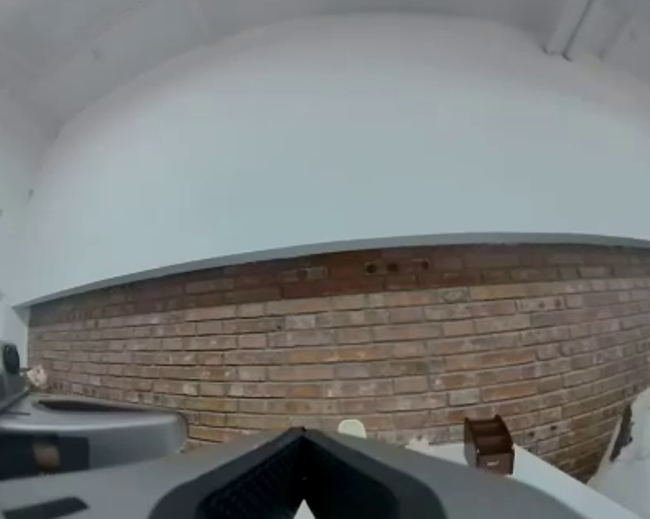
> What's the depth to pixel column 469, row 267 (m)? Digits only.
0.829
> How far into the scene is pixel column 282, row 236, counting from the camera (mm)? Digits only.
786
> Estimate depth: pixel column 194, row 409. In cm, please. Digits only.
74.9
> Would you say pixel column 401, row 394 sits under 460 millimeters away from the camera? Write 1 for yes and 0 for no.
0
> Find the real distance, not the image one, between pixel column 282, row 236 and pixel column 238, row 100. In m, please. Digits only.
0.739
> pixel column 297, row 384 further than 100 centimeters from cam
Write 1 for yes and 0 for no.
0
